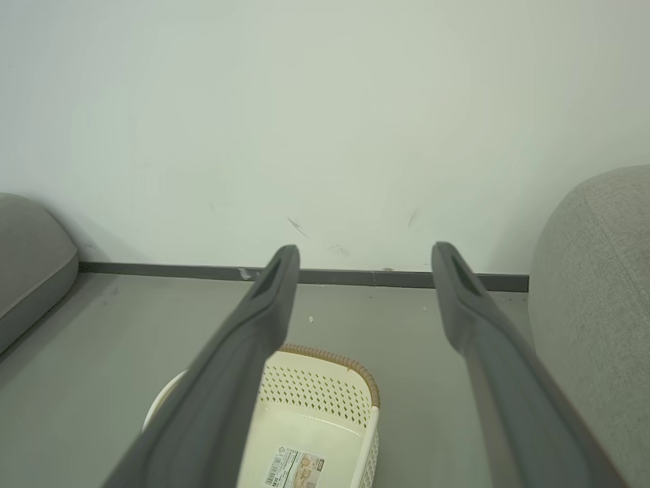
Could you check if the spot at pixel (596, 261) is closer to the camera than 60 cm? True or false? Answer: true
Could you check if the spot at pixel (509, 301) is closer to the camera than 100 cm? True or false? Answer: true
Could you check if the spot at pixel (426, 48) is closer to the camera than 20 cm? True or false? Answer: false
Could you check if the spot at pixel (550, 153) is closer to the camera than 30 cm? True or false? Answer: false
Could you check if the spot at pixel (2, 306) is closer to the camera than 50 cm? True or false? Answer: false
Could you check if the spot at pixel (458, 114) is closer to the camera than 20 cm? True or false? Answer: false
So how far away from us is the spot at pixel (637, 419) in this picture? Answer: 19.4 cm
how far is it the spot at pixel (458, 114) to the spot at pixel (637, 419) Answer: 41.4 cm
